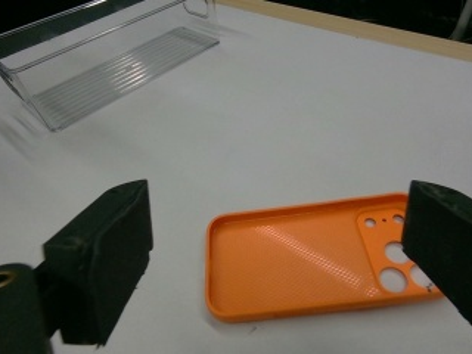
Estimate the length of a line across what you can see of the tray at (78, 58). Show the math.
Real span: about 25.3 cm
Opposite edges: (12, 88), (214, 16)
Span in the image = sqrt((214 - 12)^2 + (88 - 16)^2) = 214 px
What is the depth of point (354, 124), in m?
0.307
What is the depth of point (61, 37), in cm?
38.3
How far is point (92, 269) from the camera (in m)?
0.063
